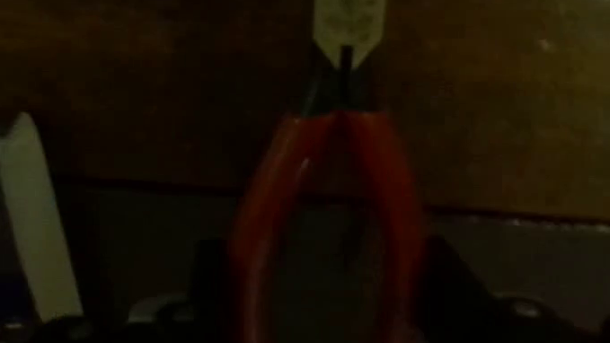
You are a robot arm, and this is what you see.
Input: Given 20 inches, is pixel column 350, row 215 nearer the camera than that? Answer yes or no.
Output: yes
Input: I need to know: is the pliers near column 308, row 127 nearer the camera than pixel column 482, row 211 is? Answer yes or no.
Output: yes
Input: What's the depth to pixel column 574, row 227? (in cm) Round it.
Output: 21 centimeters
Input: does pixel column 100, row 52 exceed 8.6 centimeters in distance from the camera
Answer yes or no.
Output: yes
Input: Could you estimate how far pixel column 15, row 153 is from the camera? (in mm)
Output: 176 millimeters
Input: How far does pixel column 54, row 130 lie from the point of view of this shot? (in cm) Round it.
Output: 19 centimeters
